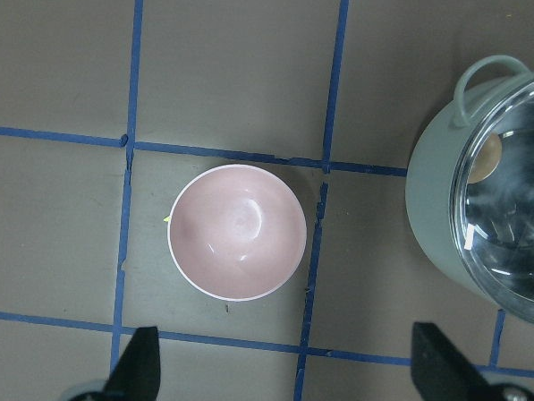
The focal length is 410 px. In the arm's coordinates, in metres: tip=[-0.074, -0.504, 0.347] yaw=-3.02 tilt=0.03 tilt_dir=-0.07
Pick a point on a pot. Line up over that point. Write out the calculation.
Pot: pixel (430, 204)
Spot straight below the gripper: (270, 208)
Gap right in the image ~ 0.160 m
Gap up in the image ~ 0.013 m
Image right, in the arm's axes = (cos(yaw), sin(yaw)) = (cos(-3.02), sin(-3.02)) = (-0.993, -0.121)
Image up, in the arm's axes = (-sin(yaw), cos(yaw)) = (0.121, -0.993)
Move = gap right * image right + gap up * image up = 0.160 * (-0.993, -0.121) + 0.013 * (0.121, -0.993) = (-0.157, -0.032) m
Target = tip + move = (-0.074, -0.504) + (-0.157, -0.032) = (-0.231, -0.536) m
Distance to move = sqrt((-0.157)**2 + (-0.032)**2) = 0.160 m
Lined up before moving (within 0.02 m)? 0.160 >= 0.02, so no
